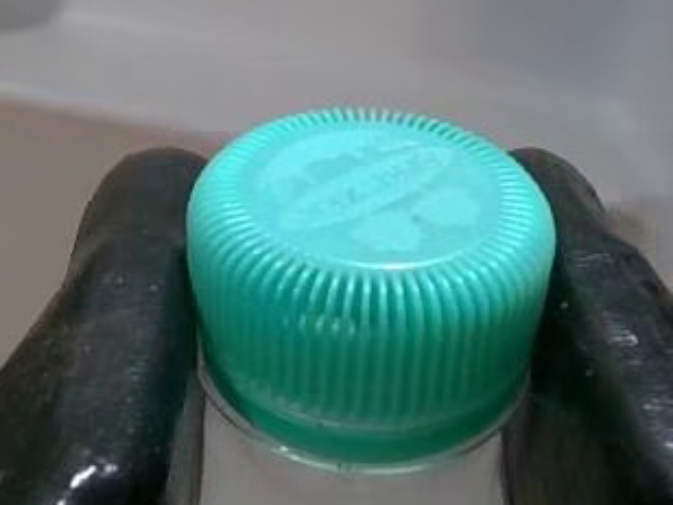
Operator: How much more remote from the camera is the spot at pixel (451, 81) than the spot at pixel (326, 250)? Give it in mm. Just the number.
Robot: 292
Operator: Tell me the distance between the camera and the spot at pixel (116, 49). Give it in mm. Just the number.
Robot: 347
Operator: need distance the spot at pixel (326, 250) to the spot at pixel (468, 346)
Give it in mm. Just the number.
Robot: 13
Operator: Please estimate how far the spot at pixel (654, 154) lies from the spot at pixel (116, 49). Give it in mm. Just the number.
Robot: 214
Operator: Of the spot at pixel (650, 237) and the spot at pixel (468, 346), which lies nearer to the camera?
Robot: spot at pixel (468, 346)
Operator: Checking: how far is the spot at pixel (654, 154) from my camera right now? Give it in mm. Just the number.
Robot: 331
Operator: What distance is the spot at pixel (429, 29) from the camera at? Give it in mm. Just the number.
Robot: 357
